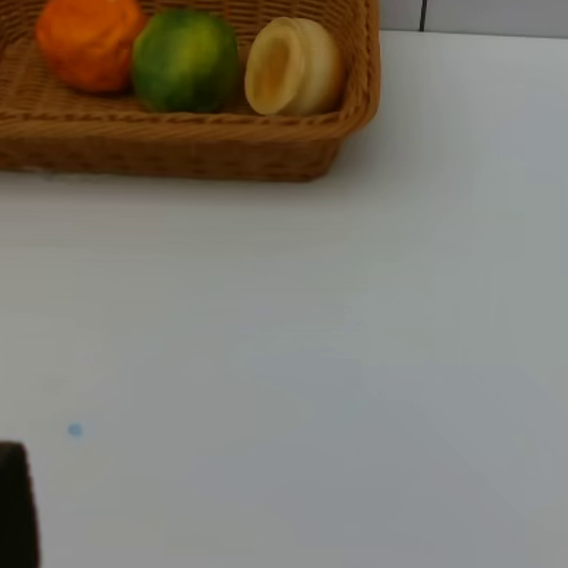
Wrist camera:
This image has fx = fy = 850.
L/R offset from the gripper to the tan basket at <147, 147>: left by 5 inches
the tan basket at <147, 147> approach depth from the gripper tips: 15 inches
